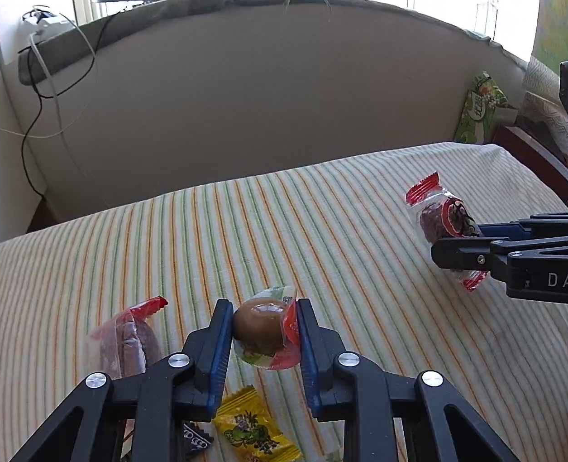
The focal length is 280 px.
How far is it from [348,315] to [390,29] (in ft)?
2.040

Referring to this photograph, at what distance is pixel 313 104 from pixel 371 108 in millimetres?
156

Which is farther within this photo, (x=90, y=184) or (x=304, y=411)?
(x=90, y=184)

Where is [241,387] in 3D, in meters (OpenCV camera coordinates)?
(-0.021, 0.080, 0.126)

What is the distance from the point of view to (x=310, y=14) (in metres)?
0.413

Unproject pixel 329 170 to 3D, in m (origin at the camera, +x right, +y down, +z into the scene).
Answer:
(0.043, -0.057, 0.259)

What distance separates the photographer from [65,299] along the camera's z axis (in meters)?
0.151

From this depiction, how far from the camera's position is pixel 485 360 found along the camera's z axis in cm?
12.8

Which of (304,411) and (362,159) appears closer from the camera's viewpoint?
(304,411)

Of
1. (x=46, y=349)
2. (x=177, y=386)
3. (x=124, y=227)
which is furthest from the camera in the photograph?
(x=124, y=227)

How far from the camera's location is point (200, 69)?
0.423 m

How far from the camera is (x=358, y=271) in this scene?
180 millimetres

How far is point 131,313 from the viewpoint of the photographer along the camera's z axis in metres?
0.122

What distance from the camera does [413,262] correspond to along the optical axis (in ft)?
0.603

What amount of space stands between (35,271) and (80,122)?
0.363 meters

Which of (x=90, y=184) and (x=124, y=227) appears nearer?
(x=124, y=227)

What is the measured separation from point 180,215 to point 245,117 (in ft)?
1.205

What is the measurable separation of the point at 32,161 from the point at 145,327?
533 mm

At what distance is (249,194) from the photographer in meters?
0.231

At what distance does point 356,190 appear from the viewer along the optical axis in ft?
0.778

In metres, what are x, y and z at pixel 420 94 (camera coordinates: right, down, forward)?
(0.366, -0.358, 0.610)

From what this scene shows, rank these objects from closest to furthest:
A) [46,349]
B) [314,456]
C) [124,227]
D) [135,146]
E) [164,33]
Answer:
1. [314,456]
2. [46,349]
3. [124,227]
4. [164,33]
5. [135,146]

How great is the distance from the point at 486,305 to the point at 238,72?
0.508 metres
